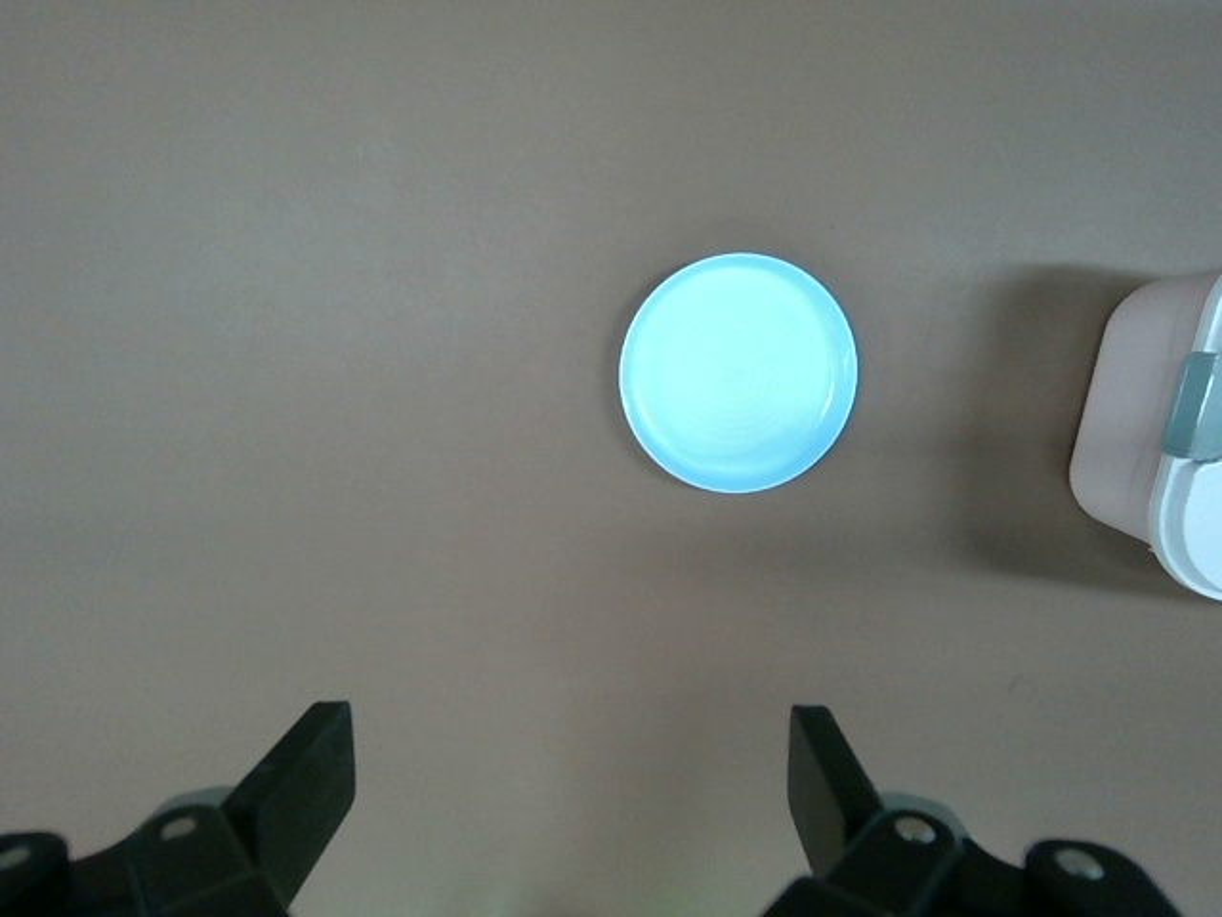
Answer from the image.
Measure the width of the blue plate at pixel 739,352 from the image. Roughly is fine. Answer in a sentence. The breadth of the blue plate at pixel 739,352 is about 185mm.
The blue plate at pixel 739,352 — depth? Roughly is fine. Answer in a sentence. Measured from the camera, the blue plate at pixel 739,352 is 584mm away.
